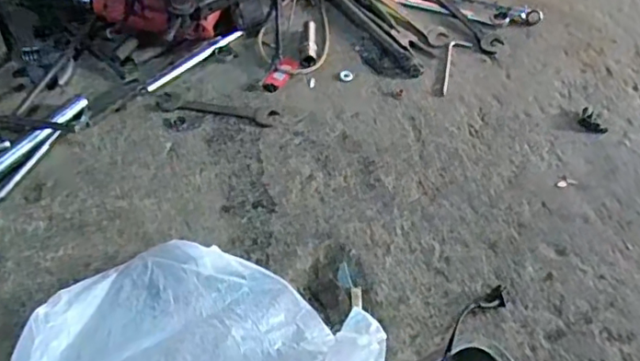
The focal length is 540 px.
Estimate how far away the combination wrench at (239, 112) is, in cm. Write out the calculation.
Edges: (157, 97), (278, 116)
Actual span parallel to the image plane ≈ 16.4 cm
Span in pixels = √((278 - 157)² + (116 - 97)²) = 122 px
Distance from the camera = focal length × actual span / span in pixels = 540 × 16.4 / 122 = 72.6 cm
